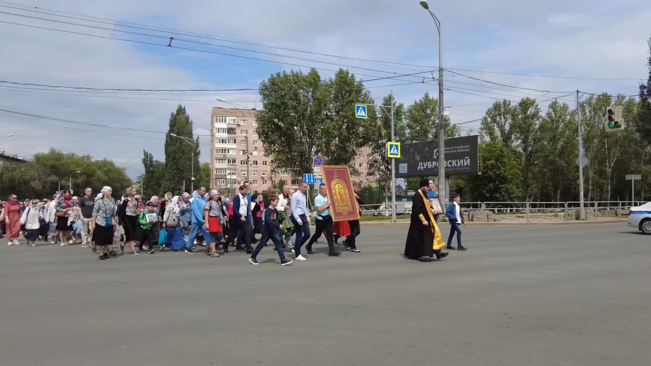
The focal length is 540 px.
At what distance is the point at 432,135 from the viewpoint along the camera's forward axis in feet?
218

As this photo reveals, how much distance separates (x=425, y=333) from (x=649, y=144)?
153ft

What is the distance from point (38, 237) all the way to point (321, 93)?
3584cm

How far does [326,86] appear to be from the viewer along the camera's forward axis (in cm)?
5534

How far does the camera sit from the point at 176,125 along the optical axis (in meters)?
75.9

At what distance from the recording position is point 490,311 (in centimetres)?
704

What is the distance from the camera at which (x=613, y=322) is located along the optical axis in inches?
254

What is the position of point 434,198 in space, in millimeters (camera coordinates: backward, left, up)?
(-16028, -3250, -468)

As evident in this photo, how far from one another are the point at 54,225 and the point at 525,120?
58.8 meters

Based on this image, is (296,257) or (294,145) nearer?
(296,257)

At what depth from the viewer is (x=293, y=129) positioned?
55.6m

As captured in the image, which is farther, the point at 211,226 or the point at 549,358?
the point at 211,226

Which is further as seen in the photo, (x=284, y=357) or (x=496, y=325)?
(x=496, y=325)

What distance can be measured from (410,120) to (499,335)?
63683mm

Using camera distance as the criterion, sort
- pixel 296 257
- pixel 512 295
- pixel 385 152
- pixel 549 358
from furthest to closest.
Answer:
pixel 385 152, pixel 296 257, pixel 512 295, pixel 549 358

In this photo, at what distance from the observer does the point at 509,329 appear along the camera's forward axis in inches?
242

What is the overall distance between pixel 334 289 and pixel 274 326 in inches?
98.2

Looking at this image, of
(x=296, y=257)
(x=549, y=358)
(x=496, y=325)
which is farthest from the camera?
(x=296, y=257)

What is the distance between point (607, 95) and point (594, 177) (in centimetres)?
1056

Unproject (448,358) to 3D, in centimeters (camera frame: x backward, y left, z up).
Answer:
(-505, -116, -165)

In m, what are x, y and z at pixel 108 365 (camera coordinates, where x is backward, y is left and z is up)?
(-4.96, 1.98, -1.66)

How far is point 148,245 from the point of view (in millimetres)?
15860

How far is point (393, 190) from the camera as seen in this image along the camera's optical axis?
32.6m
